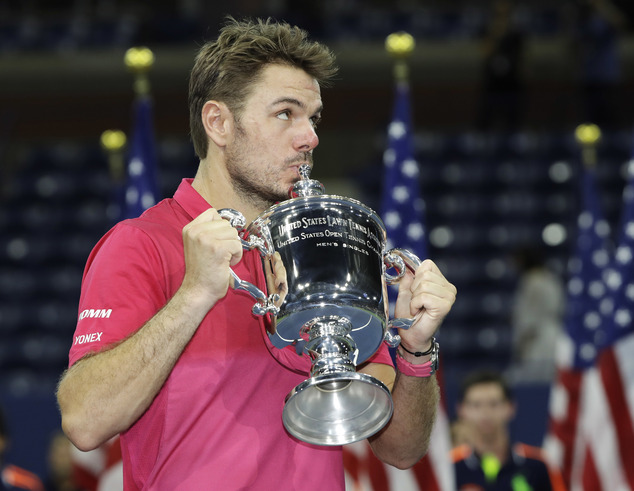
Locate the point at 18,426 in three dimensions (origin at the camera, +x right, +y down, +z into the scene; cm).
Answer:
(-202, 123, 1360)

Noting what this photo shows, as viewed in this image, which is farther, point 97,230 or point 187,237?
point 97,230

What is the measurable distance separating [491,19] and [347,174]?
3.65 metres

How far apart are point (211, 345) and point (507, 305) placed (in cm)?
1409

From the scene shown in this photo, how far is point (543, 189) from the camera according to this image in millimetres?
20328

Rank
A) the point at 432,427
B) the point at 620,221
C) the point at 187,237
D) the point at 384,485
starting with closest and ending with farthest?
the point at 187,237 → the point at 432,427 → the point at 384,485 → the point at 620,221

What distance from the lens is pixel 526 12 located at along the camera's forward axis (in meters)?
25.8

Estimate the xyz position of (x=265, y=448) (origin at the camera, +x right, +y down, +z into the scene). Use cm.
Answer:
(-11, 43, 429)

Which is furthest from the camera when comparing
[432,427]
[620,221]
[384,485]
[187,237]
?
[620,221]

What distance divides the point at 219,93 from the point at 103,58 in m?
19.6

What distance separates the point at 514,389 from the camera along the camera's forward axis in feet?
44.5

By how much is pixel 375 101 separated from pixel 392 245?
1345 centimetres

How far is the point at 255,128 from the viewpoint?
181 inches

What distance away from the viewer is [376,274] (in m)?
4.11

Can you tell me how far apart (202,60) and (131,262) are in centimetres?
75

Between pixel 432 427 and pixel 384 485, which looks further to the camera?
pixel 384 485

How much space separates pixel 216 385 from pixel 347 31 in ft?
68.6

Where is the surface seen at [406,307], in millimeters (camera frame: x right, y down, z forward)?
(205, 142, 4598)

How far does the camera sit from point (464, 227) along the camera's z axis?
19.8 metres

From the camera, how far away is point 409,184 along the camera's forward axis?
11.6 m

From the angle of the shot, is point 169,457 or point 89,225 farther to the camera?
point 89,225

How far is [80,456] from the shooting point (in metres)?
12.0

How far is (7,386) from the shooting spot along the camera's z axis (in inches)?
667
